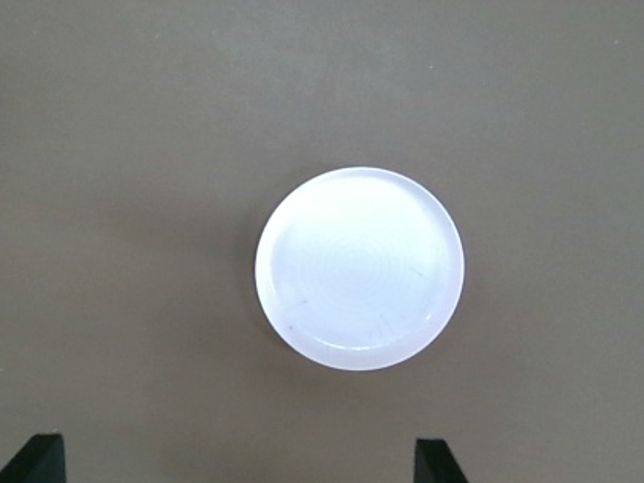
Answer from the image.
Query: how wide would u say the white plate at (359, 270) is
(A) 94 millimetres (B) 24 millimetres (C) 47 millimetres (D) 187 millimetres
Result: D
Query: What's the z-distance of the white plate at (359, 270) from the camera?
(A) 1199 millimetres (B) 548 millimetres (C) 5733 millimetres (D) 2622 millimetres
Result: B
